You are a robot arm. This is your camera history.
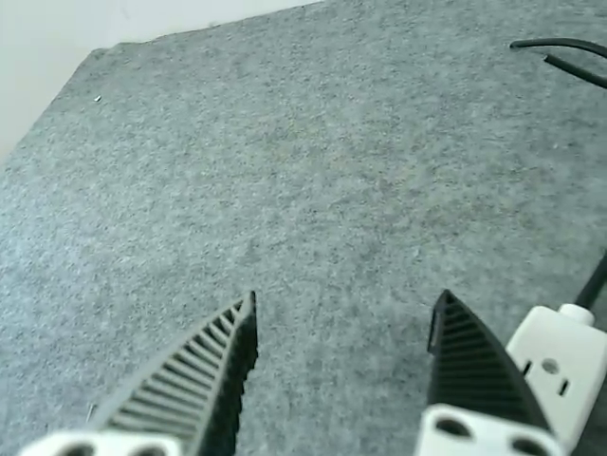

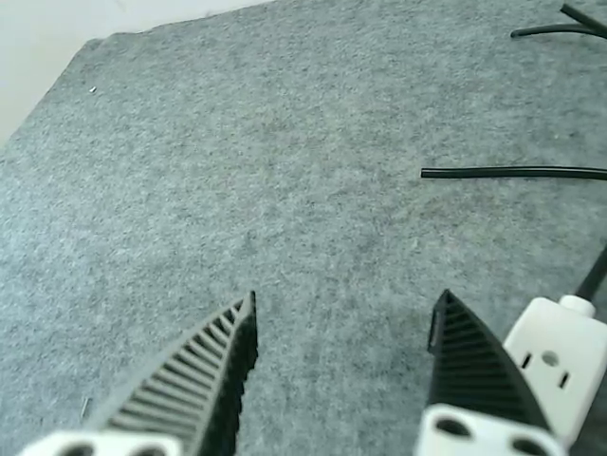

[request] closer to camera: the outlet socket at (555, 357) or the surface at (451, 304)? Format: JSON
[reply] {"result": "surface at (451, 304)"}
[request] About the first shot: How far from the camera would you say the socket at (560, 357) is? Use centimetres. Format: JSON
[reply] {"result_cm": 15.1}
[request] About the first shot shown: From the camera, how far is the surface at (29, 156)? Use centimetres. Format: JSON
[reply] {"result_cm": 40.0}
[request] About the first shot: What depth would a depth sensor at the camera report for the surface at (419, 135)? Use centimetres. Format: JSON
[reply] {"result_cm": 25.8}
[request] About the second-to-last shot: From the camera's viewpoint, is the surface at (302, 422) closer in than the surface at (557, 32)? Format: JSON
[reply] {"result": true}
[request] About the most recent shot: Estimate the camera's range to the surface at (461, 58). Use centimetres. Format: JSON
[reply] {"result_cm": 27.4}
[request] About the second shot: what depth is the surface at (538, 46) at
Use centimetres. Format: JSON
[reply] {"result_cm": 25.9}
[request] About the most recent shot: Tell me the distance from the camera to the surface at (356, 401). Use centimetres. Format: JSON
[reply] {"result_cm": 18.0}
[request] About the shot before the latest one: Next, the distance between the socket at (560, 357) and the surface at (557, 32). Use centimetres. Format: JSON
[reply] {"result_cm": 21.9}
